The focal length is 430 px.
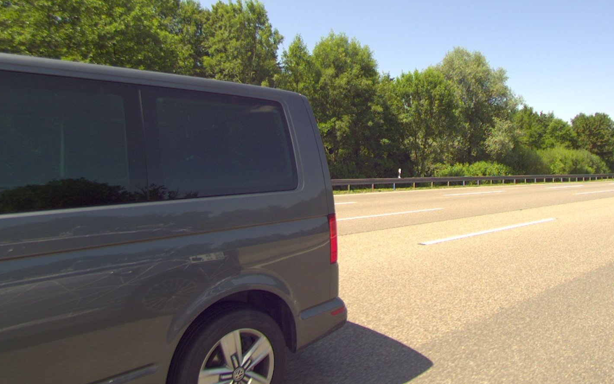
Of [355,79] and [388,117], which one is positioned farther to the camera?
[388,117]

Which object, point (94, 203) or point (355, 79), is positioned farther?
point (355, 79)

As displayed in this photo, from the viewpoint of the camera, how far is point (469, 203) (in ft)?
53.2

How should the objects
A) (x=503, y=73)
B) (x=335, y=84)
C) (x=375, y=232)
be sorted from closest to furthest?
(x=375, y=232)
(x=335, y=84)
(x=503, y=73)

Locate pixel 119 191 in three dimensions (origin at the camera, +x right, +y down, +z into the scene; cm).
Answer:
(-85, 0, 200)

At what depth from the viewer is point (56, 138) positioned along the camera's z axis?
1848 millimetres

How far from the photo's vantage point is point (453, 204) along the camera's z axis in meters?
15.6

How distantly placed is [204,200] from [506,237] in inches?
306

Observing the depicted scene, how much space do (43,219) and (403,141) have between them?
130 ft

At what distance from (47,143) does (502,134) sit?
49757 millimetres

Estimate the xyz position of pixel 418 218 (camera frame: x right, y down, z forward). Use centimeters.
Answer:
(305, 68, 1162)

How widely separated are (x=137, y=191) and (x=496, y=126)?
51801 mm

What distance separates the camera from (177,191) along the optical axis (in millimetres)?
2184

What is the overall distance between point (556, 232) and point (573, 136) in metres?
71.4

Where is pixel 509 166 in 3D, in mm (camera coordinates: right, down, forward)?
(22198, -2655, 46034)

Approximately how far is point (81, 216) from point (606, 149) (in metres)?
88.5

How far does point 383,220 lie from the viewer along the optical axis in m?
11.3

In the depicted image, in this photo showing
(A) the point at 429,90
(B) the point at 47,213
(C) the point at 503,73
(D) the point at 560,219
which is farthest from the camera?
(C) the point at 503,73

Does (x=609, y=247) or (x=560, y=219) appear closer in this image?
(x=609, y=247)

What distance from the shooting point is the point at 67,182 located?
1902 millimetres

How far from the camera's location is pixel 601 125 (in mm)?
66986

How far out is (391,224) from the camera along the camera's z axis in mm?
10485

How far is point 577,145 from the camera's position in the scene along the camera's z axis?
68.6 m
